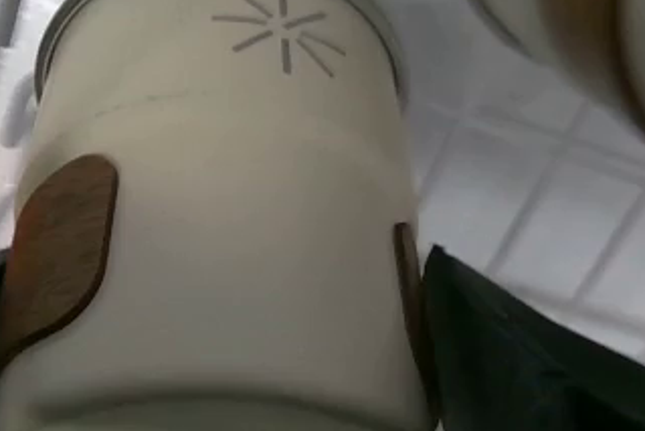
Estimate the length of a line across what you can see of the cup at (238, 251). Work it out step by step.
True size: about 6.5 cm
Endpoints: (13, 251), (415, 251)
Apparent size = 415 - 13 = 402 px
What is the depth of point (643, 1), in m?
0.093
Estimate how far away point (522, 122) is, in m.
0.233
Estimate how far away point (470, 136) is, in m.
0.236
